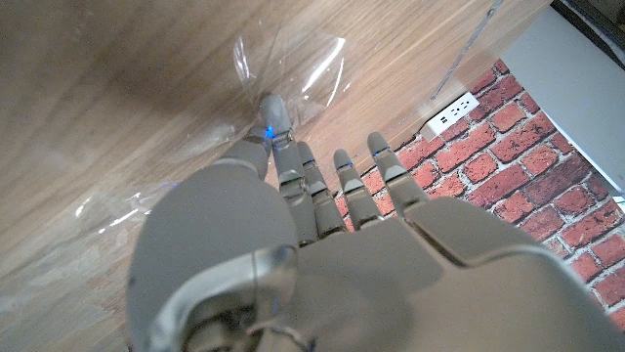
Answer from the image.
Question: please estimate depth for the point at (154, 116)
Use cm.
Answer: Around 10.3 centimeters.

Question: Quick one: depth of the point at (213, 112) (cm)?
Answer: Around 12.1 centimeters.

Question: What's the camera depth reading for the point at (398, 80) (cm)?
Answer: Around 23.6 centimeters.

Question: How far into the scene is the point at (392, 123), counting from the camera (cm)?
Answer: Around 37.2 centimeters.

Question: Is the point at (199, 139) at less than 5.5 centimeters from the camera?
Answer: No.

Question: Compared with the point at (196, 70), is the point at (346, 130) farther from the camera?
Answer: Yes.

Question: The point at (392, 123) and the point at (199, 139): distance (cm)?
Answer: Around 32.6 centimeters.

